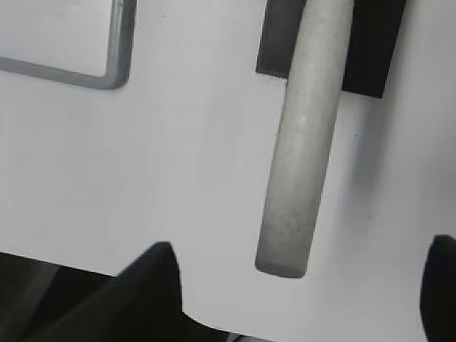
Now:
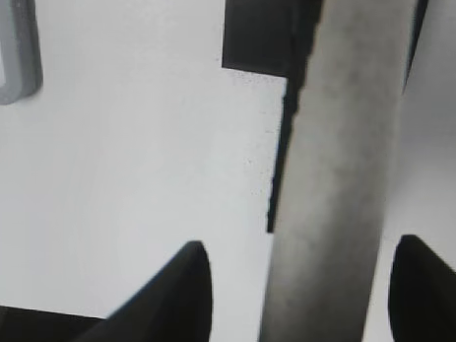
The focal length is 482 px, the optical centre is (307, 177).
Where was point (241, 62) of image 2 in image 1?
[270, 69]
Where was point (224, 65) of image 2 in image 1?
[257, 71]
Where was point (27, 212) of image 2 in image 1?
[95, 181]
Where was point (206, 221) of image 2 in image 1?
[230, 196]
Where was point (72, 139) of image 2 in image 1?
[141, 122]
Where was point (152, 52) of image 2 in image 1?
[208, 60]
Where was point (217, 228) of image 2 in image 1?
[238, 203]
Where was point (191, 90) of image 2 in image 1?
[232, 88]
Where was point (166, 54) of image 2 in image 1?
[218, 62]
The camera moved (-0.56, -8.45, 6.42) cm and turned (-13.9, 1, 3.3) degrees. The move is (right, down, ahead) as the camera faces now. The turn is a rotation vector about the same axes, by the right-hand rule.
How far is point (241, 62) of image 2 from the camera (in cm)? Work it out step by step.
Same point in image 1: (270, 69)
Lens distortion: small
Without the rotation = (270, 69) rotated by (13.9, -1, -3.3) degrees = (247, -61)
Shift in y = -61 - 62 = -123 px
Pixels from centre = -61 - 177 = -238 px
Depth = (focal length * move down - pixels from centre * move ahead) / shift = (482 * (-8.45) - (-238) * 6.42) / (-123) = (-4072.9 - (-1527.96)) / (-123) = -2544.94 / (-123) = 20.7 cm
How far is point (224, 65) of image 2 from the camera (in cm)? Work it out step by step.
Same point in image 1: (257, 71)
Lens distortion: small
Without the rotation = (257, 71) rotated by (13.9, -1, -3.3) degrees = (233, -58)
Shift in y = -58 - 65 = -123 px
Pixels from centre = -58 - 177 = -235 px
Depth = (focal length * move down - pixels from centre * move ahead) / shift = (482 * (-8.45) - (-235) * 6.42) / (-123) = (-4072.9 - (-1508.7)) / (-123) = -2564.2 / (-123) = 20.8 cm
